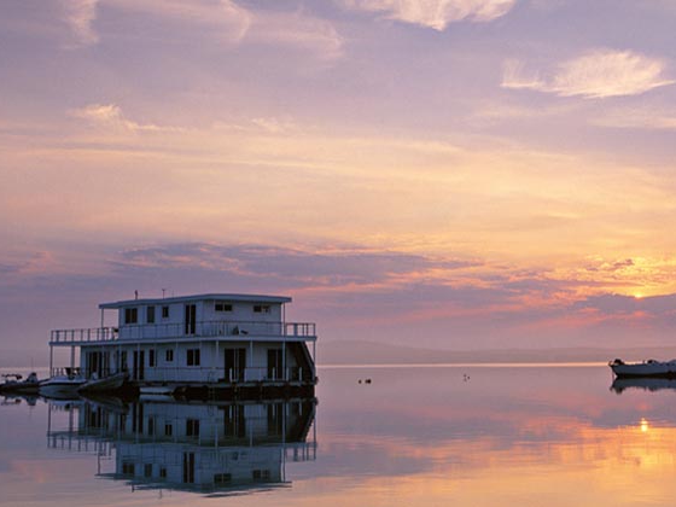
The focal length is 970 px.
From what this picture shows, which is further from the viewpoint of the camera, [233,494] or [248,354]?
[248,354]

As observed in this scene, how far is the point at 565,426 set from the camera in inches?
1728

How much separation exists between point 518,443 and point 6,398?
55.6 m

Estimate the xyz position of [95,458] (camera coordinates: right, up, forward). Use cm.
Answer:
(-791, -669, 3185)

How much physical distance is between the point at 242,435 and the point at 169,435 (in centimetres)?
305

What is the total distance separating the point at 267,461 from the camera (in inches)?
1206

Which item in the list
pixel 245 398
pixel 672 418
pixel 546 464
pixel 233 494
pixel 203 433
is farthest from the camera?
pixel 245 398

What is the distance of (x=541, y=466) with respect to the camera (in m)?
29.0

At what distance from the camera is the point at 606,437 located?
126 feet

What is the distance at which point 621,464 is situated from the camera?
29.5m

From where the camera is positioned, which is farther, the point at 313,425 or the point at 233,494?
the point at 313,425

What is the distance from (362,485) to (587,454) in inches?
409

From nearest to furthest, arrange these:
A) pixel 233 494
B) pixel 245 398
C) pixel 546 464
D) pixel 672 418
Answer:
1. pixel 233 494
2. pixel 546 464
3. pixel 672 418
4. pixel 245 398

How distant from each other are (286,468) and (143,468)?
4.26 m

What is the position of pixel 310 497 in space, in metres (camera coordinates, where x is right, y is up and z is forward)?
(-0.65, -5.88, 23.39)

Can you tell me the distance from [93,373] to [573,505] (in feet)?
208

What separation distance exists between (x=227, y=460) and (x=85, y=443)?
8.54 m

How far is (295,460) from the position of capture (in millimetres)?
30850

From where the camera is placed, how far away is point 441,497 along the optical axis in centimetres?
2339

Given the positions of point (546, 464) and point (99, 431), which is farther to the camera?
point (99, 431)

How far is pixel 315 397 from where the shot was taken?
74031 mm

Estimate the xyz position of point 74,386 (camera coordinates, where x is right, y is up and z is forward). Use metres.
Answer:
(-21.28, -10.77, 78.69)

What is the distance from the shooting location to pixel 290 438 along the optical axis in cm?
3828
